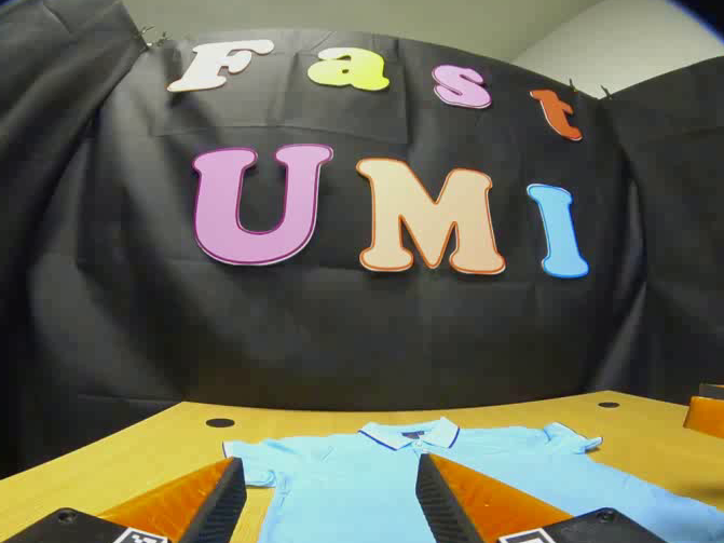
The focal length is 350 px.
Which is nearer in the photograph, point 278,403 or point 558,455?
point 558,455

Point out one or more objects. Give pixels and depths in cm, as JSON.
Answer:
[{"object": "light-blue polo shirt", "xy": [347, 525], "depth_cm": 22.6}]

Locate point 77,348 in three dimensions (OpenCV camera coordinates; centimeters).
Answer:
(-65.2, 17.3, 57.3)

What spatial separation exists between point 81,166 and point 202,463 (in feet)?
2.92

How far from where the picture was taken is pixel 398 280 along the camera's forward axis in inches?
27.65

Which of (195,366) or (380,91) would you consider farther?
(380,91)

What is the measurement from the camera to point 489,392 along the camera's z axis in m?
0.68

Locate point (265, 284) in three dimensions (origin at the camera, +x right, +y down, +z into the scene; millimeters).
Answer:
(-193, 27, 675)

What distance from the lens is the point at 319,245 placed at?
701mm

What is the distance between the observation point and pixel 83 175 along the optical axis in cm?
66.2

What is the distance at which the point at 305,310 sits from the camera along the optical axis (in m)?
0.68

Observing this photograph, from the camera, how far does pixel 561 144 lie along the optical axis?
82.7 centimetres

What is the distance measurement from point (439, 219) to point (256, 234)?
392 mm

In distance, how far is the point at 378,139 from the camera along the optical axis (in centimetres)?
77.4

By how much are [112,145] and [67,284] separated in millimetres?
439

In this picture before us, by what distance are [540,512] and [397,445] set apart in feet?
1.39

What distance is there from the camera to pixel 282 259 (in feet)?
2.25

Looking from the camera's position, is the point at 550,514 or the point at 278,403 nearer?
the point at 550,514
